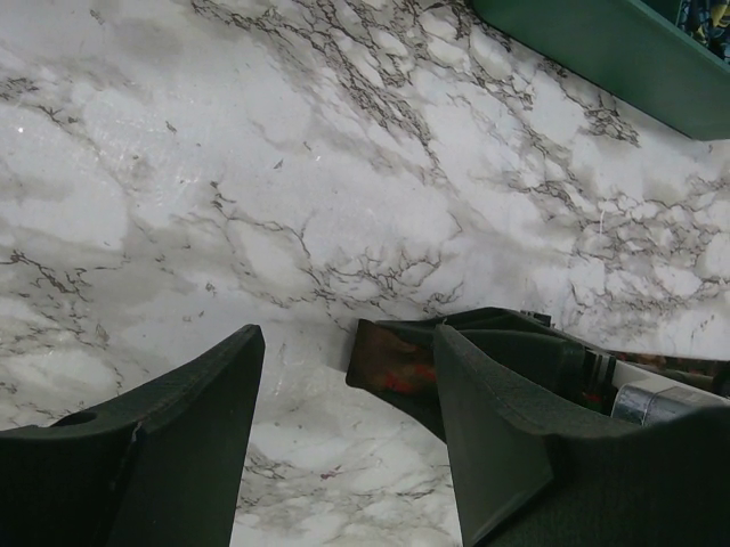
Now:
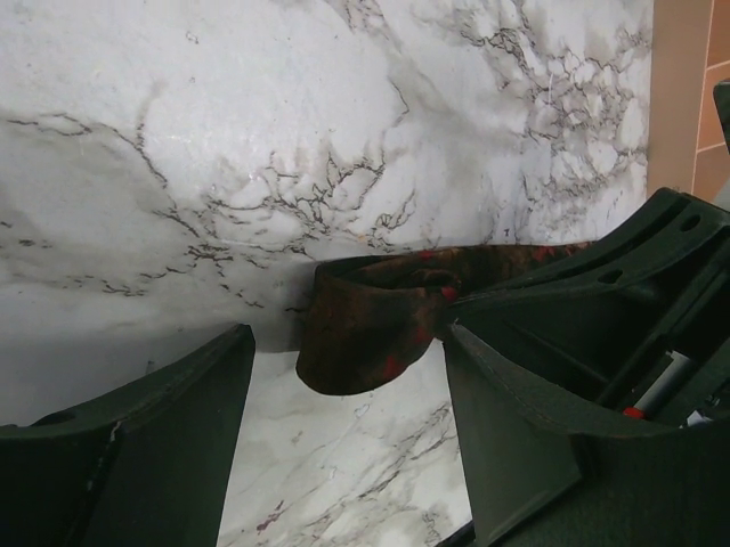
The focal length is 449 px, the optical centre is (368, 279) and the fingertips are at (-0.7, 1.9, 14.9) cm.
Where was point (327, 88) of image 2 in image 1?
[405, 215]
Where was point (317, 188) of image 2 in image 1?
[391, 270]
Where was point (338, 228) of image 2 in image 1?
[403, 295]
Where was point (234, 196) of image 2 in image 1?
[342, 267]
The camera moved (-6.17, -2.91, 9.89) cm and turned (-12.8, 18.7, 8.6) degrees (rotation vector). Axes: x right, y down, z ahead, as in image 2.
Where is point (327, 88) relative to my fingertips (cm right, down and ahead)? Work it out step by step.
Same point in image 1: (405, 215)
Lens distortion: small
Corrected for the turn = (405, 215) rotated by (12.8, -18.7, -8.6) degrees = (234, 109)
Disparity in x = 234 − 327 = -93 px
Pixels from centre = 234 − 368 = -134 px
Depth = (focal length × move right − pixels from centre × move ahead) / disparity = (449 × (-6.17) − (-134) × 9.89) / (-93) = (-2770.33 − (-1325.26)) / (-93) = -1445.07 / (-93) = 15.5 cm
Right of the camera = (x − centre x) × depth / focal length = (327 − 368) × 15.5 / 449 = -1.4 cm
Down from the camera = (y − centre y) × depth / focal length = (88 − 279) × 15.5 / 449 = -6.6 cm
Offset = (right, down, depth) − fingertips = (-1.4, -6.6, 15.5) − (-0.7, 1.9, 14.9) = (-0.7, -8.5, 0.6) cm
Between the fingers? no
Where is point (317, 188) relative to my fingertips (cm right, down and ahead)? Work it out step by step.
Same point in image 1: (391, 270)
Lens distortion: small
Corrected for the turn = (391, 270) rotated by (12.8, -18.7, -8.6) degrees = (230, 173)
Disparity in x = 230 − 317 = -87 px
Pixels from centre = 230 − 368 = -138 px
Depth = (focal length × move right − pixels from centre × move ahead) / disparity = (449 × (-6.17) − (-138) × 9.89) / (-87) = (-2770.33 − (-1364.82)) / (-87) = -1405.51 / (-87) = 16.2 cm
Right of the camera = (x − centre x) × depth / focal length = (317 − 368) × 16.2 / 449 = -1.8 cm
Down from the camera = (y − centre y) × depth / focal length = (188 − 279) × 16.2 / 449 = -3.3 cm
Offset = (right, down, depth) − fingertips = (-1.8, -3.3, 16.2) − (-0.7, 1.9, 14.9) = (-1.1, -5.2, 1.3) cm
Between the fingers? no
